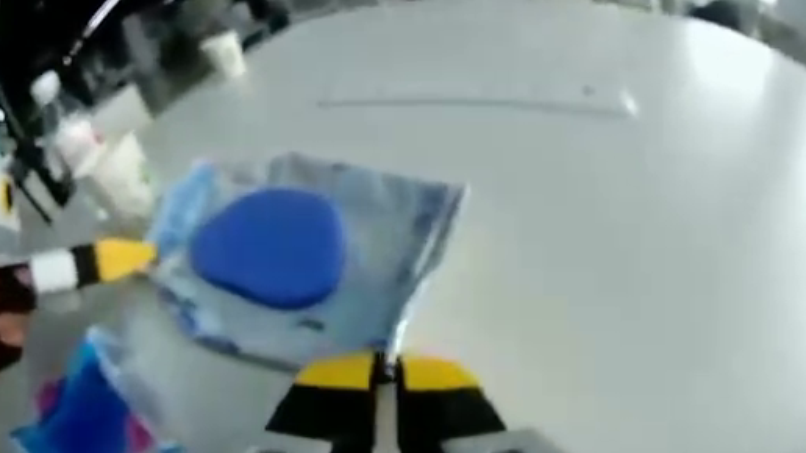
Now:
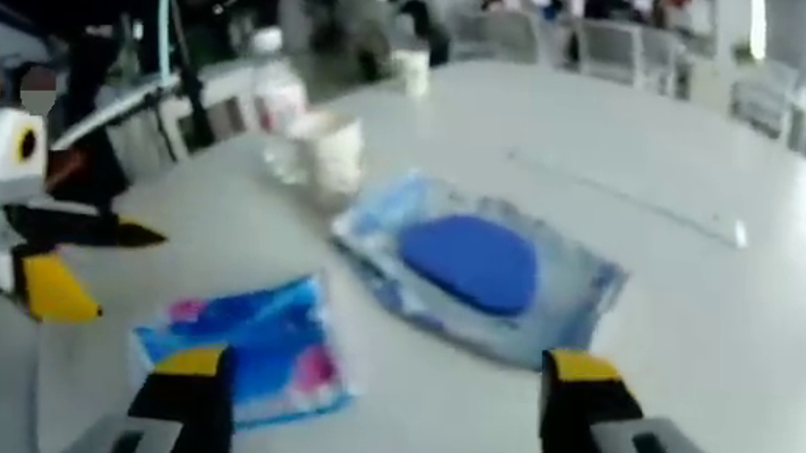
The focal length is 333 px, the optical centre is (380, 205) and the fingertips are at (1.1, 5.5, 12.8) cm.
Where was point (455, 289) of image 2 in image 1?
[251, 294]
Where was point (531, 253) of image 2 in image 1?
[332, 213]
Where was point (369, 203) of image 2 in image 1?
[161, 218]
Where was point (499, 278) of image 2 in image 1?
[292, 262]
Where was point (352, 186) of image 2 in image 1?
[147, 204]
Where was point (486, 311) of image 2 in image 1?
[289, 309]
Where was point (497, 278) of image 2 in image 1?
[290, 263]
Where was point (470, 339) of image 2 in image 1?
[269, 357]
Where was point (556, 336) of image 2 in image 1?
[373, 320]
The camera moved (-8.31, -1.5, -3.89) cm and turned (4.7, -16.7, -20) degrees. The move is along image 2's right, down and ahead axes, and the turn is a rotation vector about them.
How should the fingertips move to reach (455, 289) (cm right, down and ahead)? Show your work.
Match in image 1: (251, 294)
Lens distortion: too large to triangulate
Depth ≈ 20.6 cm
Right of the camera ≈ 4.8 cm
Down from the camera ≈ 5.4 cm
From the fingertips = (right, down, depth) - fingertips = (4.8, 5.4, 20.6) - (1.1, 5.5, 12.8) = (3.7, -0.1, 7.8) cm
If I closed now, would that point be between the fingertips? no
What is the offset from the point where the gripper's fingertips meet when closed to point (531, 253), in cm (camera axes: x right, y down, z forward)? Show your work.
Match in image 1: (332, 213)
Lens distortion: too large to triangulate
Depth ≈ 21.4 cm
Right of the camera ≈ 10.5 cm
Down from the camera ≈ 3.4 cm
From the fingertips = (right, down, depth) - fingertips = (10.5, 3.4, 21.4) - (1.1, 5.5, 12.8) = (9.4, -2.1, 8.6) cm
If I closed now, would that point be between the fingertips? no
